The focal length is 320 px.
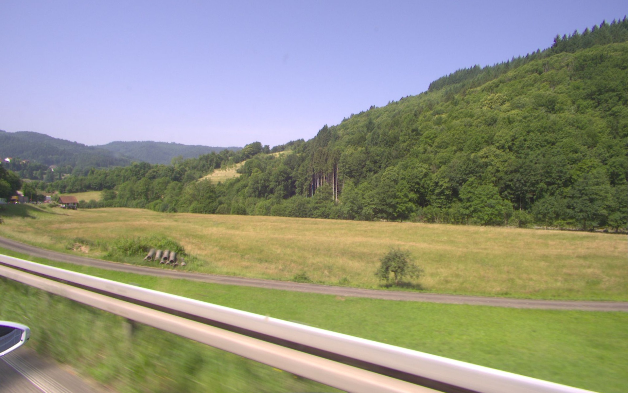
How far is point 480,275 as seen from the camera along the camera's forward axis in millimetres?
42470

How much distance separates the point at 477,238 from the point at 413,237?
47.2 feet

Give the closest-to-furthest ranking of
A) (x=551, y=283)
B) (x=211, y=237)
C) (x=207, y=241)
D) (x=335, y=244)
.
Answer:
(x=551, y=283) < (x=335, y=244) < (x=207, y=241) < (x=211, y=237)

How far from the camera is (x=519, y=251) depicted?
56729 mm

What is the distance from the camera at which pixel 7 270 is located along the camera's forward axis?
464 cm

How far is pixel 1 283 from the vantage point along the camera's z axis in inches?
204

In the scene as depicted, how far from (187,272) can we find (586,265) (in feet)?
177

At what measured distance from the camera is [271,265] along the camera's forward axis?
49832 mm

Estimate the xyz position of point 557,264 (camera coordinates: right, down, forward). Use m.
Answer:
(35.56, 8.64, 46.91)

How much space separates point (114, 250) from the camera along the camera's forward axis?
41625 mm

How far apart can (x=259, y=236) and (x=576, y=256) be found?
5877 centimetres

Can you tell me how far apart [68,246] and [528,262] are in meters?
65.6

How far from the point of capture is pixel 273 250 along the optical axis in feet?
192

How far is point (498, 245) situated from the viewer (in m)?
64.8

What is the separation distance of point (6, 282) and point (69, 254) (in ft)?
149

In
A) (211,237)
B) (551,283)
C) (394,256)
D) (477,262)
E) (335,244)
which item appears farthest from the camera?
(211,237)

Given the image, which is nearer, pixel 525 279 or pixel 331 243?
pixel 525 279

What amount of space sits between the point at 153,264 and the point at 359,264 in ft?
92.6

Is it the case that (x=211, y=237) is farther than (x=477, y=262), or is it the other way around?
(x=211, y=237)

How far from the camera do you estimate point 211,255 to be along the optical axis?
55657 millimetres

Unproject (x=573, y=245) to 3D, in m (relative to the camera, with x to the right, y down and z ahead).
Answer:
(52.41, 8.26, 64.92)

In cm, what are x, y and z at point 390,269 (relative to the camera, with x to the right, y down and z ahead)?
(825, 693, 3491)

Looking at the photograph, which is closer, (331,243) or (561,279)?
(561,279)
